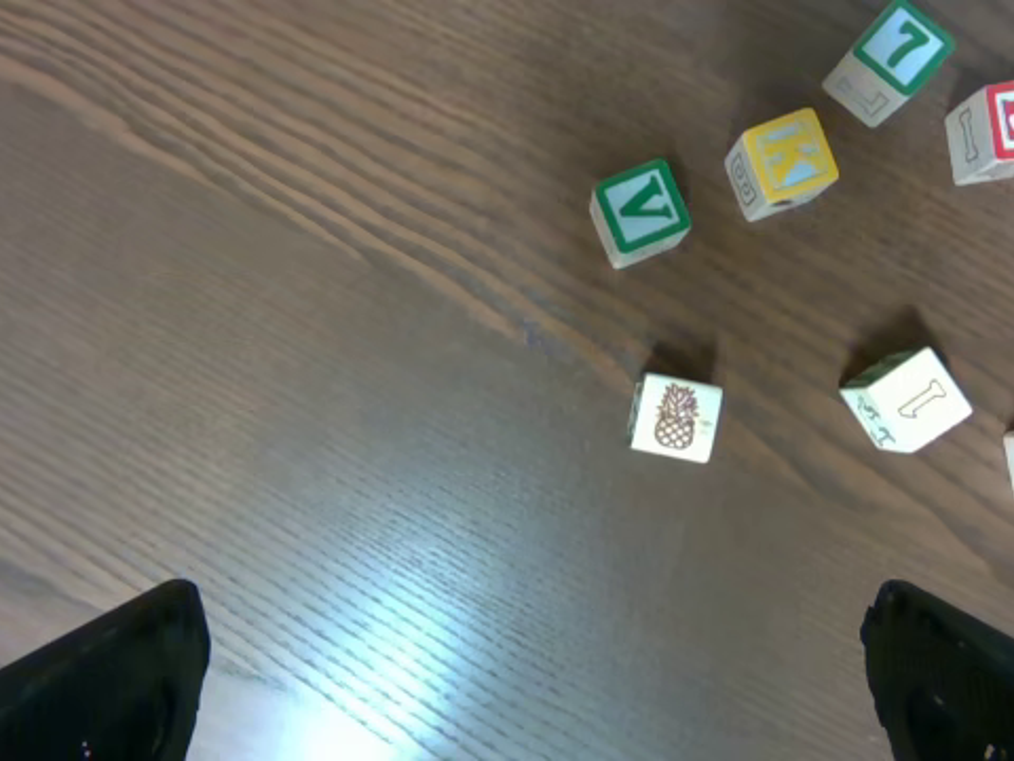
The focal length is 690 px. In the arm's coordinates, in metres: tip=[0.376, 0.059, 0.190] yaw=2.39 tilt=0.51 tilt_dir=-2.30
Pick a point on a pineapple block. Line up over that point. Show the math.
Pineapple block: pixel (677, 404)
Going straight down, the gripper lands at: (533, 487)
Gap right in the image ≈ 0.055 m
Gap up in the image ≈ 0.035 m
Image right, in the arm's axes = (cos(yaw), sin(yaw)) = (cos(2.39), sin(2.39)) = (-0.731, 0.683)
Image up, in the arm's axes = (-sin(yaw), cos(yaw)) = (-0.683, -0.731)
Move = gap right × image right + gap up × image up = 0.055 × (-0.731, 0.683) + 0.035 × (-0.683, -0.731) = (-0.064, 0.012) m
New position = tip + move = (0.376, 0.059) + (-0.064, 0.012) = (0.312, 0.071) m
Distance to move = √((-0.064)² + 0.012²) = 0.065 m
Lined up already (within 0.02 m)? 0.065 ≥ 0.02, so no
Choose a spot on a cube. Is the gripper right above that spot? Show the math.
Cube: pixel (907, 400)
Going straight down, the gripper lands at: (533, 487)
Gap right in the image ≈ 0.142 m
Gap up in the image ≈ 0.037 m
Image right, in the arm's axes = (cos(yaw), sin(yaw)) = (cos(2.39), sin(2.39)) = (-0.731, 0.683)
Image up, in the arm's axes = (-sin(yaw), cos(yaw)) = (-0.683, -0.731)
Move = gap right × image right + gap up × image up = 0.142 × (-0.731, 0.683) + 0.037 × (-0.683, -0.731) = (-0.129, 0.070) m
New position = tip + move = (0.376, 0.059) + (-0.129, 0.070) = (0.247, 0.129) m
Distance to move = √((-0.129)² + 0.070²) = 0.147 m
Lined up (within 0.02 m)? 0.147 ≥ 0.02, so no
